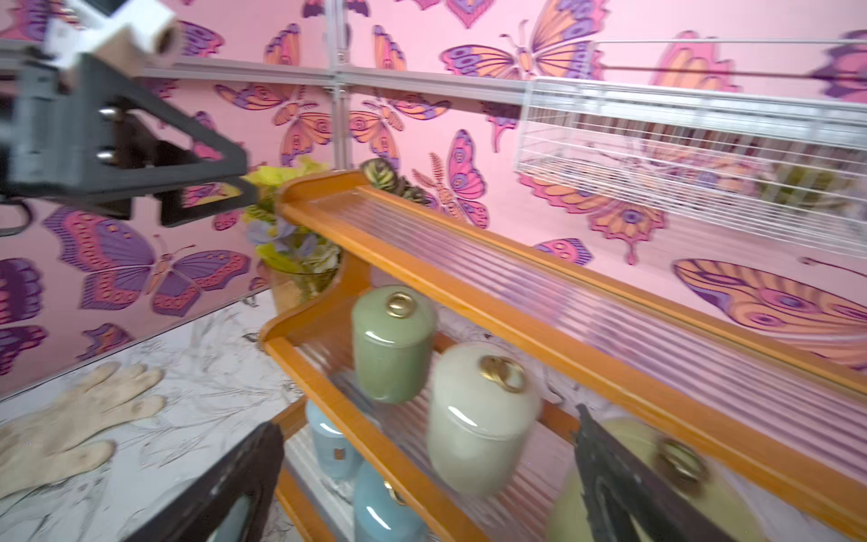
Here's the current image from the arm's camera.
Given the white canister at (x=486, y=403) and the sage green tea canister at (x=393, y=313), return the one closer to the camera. white canister
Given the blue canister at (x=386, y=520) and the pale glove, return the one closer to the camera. blue canister
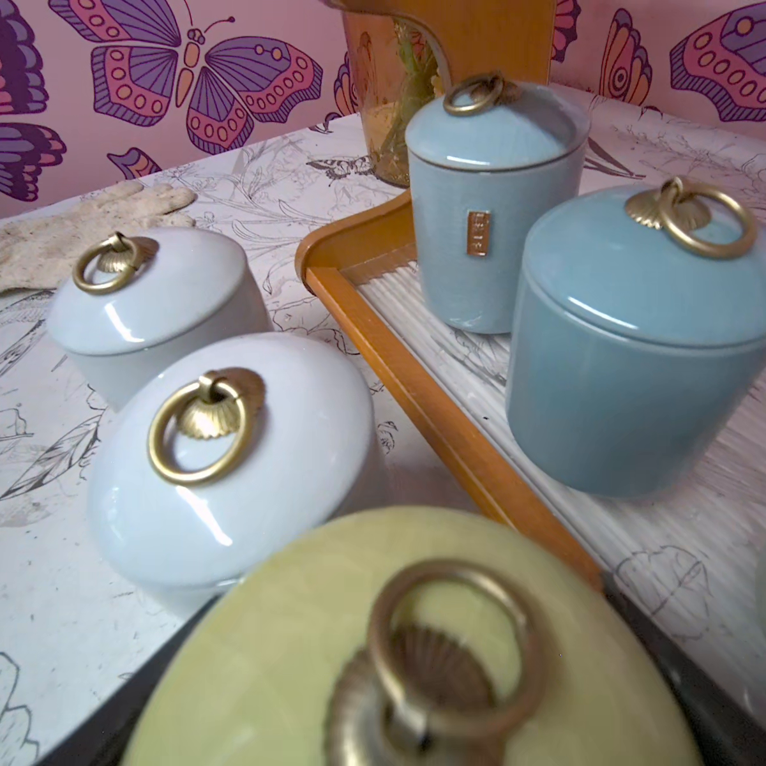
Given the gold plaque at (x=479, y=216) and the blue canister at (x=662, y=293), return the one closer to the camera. blue canister
